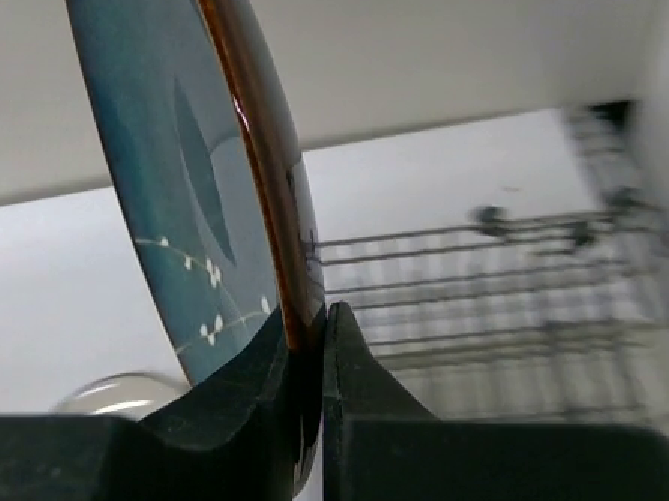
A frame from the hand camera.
Operator: What's the range from the camera to the spot at (513, 444)?
Robot: 3.3 centimetres
Operator: What is the Euclidean distance between the spot at (393, 282) and the spot at (596, 122)?
Robot: 37.9 centimetres
Operator: Under 38 centimetres from the camera, the spot at (596, 122)? True or false?
Robot: False
Operator: Tell me how far into the scene the spot at (594, 14) sits, measured from the camera.
Robot: 65.4 centimetres
Operator: So which is further, the spot at (107, 273) or the spot at (591, 12)?
Robot: The spot at (107, 273)
Operator: How much is the distance from the spot at (591, 12) to the spot at (513, 444)?
Robot: 73.7 centimetres
Operator: Tell me the distance between the camera and the spot at (497, 101).
Robot: 76.4 centimetres
